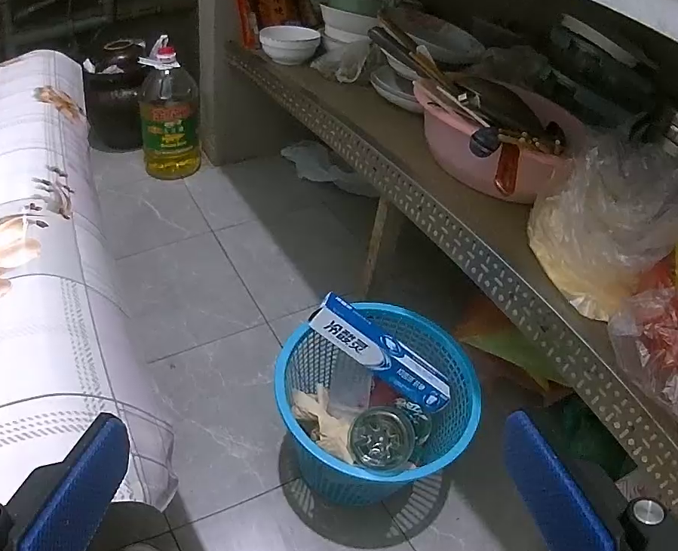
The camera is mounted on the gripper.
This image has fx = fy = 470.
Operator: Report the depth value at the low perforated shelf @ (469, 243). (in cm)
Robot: about 53.0cm
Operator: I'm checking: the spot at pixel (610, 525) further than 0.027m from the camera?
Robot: yes
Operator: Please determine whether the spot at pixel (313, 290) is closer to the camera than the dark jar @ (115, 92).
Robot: yes
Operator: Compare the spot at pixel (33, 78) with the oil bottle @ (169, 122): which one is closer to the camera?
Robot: the spot at pixel (33, 78)
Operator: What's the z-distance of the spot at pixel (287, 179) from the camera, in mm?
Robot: about 1202mm
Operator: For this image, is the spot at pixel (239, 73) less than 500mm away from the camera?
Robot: no
